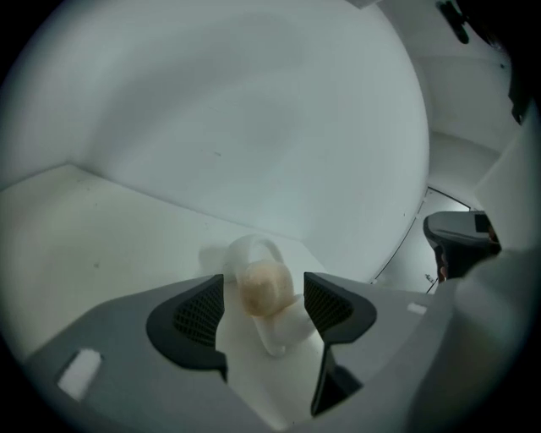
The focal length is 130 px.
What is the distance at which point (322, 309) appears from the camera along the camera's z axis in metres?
0.067

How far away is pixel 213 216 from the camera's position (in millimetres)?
336

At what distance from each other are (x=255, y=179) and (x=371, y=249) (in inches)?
48.03

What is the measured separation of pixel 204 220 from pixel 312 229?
0.402m

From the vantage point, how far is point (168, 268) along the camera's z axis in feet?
0.529

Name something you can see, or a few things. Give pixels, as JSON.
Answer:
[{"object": "soap", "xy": [265, 287]}]

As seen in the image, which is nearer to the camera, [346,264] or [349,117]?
[349,117]

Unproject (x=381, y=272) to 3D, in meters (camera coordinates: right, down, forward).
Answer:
(1.701, 0.867, 1.475)

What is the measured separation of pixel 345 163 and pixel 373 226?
61.7 cm

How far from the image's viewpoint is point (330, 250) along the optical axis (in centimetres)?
64.5

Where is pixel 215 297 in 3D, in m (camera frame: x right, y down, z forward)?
(-0.037, 0.056, 0.075)

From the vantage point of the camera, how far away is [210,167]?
0.279 m

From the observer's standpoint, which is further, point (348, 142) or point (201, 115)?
point (348, 142)

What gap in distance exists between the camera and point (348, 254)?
777mm

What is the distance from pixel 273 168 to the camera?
1.102 feet

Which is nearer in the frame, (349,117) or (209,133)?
(209,133)

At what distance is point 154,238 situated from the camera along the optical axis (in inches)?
7.25

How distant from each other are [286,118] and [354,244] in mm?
823
